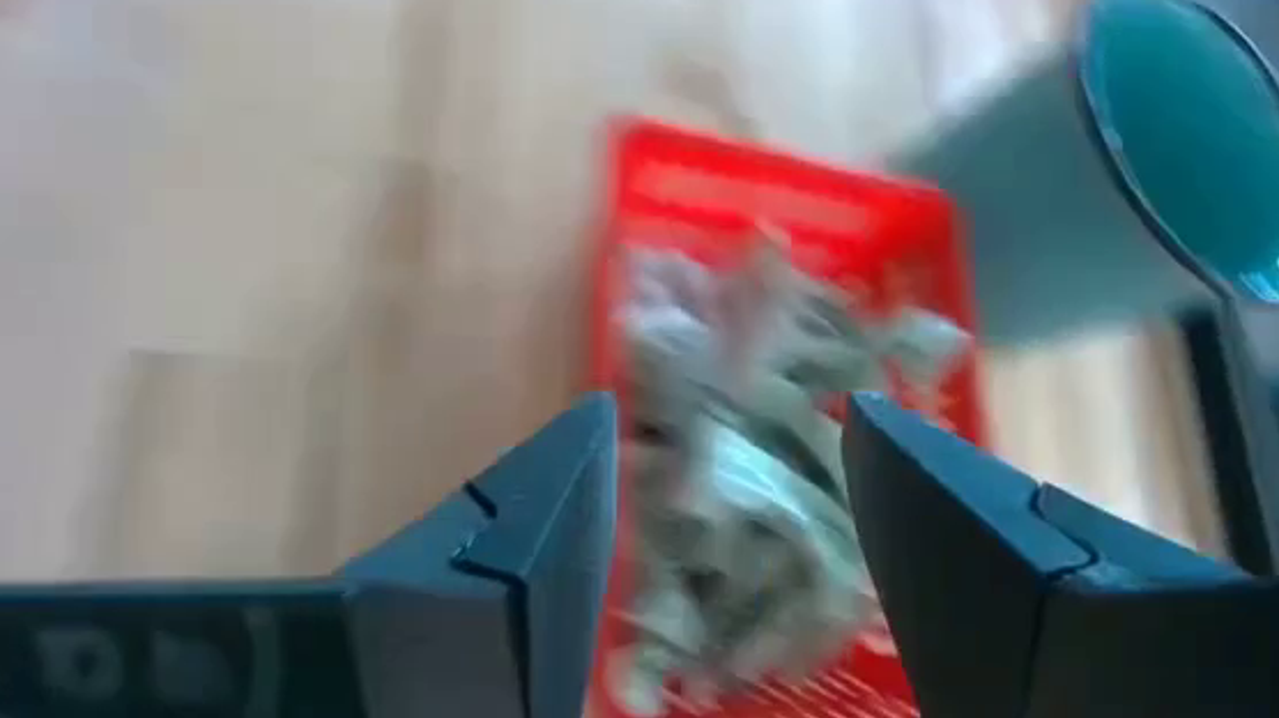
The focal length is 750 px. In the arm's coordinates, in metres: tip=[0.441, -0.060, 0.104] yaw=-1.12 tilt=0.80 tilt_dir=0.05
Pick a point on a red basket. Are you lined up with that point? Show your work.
Red basket: pixel (705, 185)
Going straight down, the gripper lands at: (558, 507)
Offset right in the picture: about 0.025 m
Offset up in the picture: about 0.084 m
Picture right, in the arm's axes = (cos(yaw), sin(yaw)) = (cos(-1.12), sin(-1.12)) = (0.436, -0.900)
Picture up, in the arm's axes = (-sin(yaw), cos(yaw)) = (0.900, 0.436)
Move = offset right * picture right + offset up * picture up = 0.025 * (0.436, -0.900) + 0.084 * (0.900, 0.436) = (0.086, 0.014) m
Goal = tip + move = (0.441, -0.060) + (0.086, 0.014) = (0.527, -0.046) m
Length of the move = sqrt(0.086^2 + 0.014^2) = 0.087 m
Lined up (within 0.02 m)? 0.087 >= 0.02, so no
